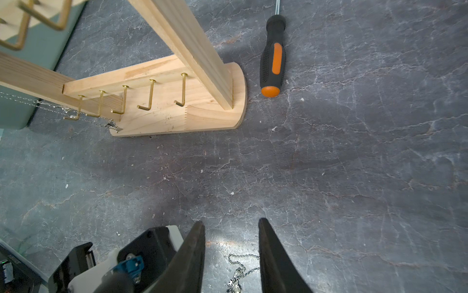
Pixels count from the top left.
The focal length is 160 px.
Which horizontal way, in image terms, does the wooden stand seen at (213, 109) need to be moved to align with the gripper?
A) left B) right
B) right
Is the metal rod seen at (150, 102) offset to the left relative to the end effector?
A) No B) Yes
B) Yes
